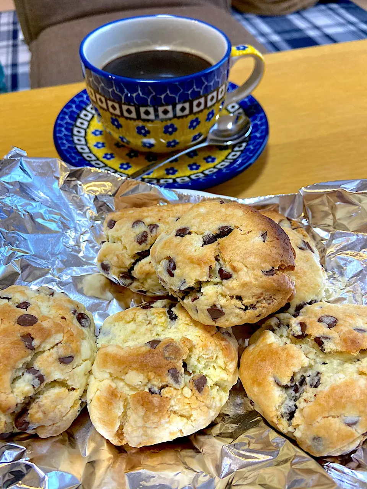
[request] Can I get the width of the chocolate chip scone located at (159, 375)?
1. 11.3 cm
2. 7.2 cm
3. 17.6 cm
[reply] 2
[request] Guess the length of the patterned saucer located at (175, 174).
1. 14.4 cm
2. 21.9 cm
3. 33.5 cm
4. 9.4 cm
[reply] 1
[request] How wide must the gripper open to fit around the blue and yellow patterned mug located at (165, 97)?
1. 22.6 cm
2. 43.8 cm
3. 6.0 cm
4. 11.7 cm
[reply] 4
